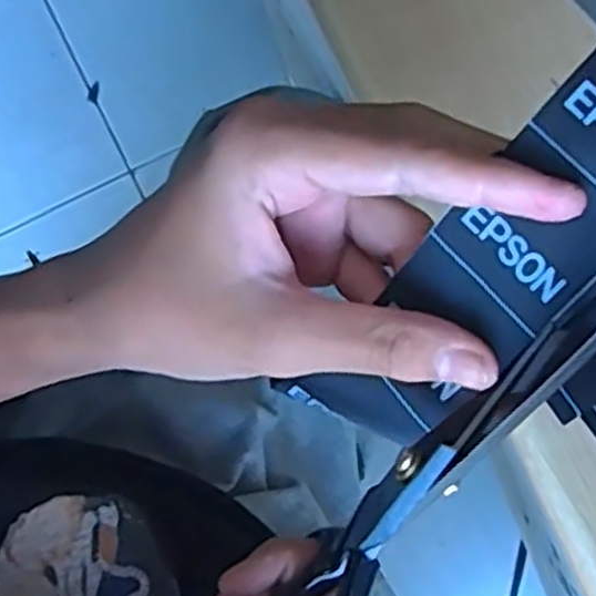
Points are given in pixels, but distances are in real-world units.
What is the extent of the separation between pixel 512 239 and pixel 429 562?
882 millimetres

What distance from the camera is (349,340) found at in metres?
0.224

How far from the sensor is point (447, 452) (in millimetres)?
236

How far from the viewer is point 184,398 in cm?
51.9

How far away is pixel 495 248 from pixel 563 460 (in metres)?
0.122

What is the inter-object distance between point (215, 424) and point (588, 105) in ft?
1.174

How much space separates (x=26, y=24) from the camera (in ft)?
4.253

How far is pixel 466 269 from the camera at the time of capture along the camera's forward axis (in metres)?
0.226

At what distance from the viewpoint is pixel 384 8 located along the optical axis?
1.242ft

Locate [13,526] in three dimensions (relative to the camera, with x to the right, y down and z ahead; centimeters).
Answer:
(-10.2, 8.4, 33.3)

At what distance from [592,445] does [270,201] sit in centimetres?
16.1

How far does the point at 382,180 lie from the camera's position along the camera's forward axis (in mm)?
211

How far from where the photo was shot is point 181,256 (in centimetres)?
22.9

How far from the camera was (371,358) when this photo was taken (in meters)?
0.225

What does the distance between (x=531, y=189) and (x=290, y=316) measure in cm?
7.0

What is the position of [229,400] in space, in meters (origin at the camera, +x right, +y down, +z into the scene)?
(-0.039, 0.062, 0.528)

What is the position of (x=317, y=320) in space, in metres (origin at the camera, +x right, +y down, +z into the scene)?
(0.006, 0.006, 0.227)
